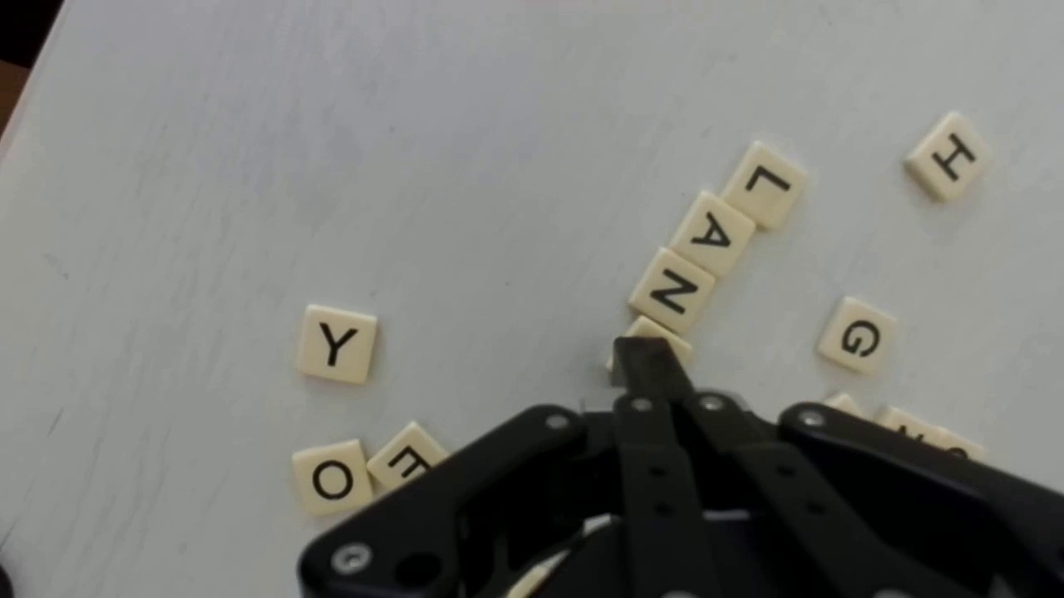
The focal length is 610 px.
In the real world, how wide is the partly hidden tile located at (334,487)?
Answer:
0.8 inches
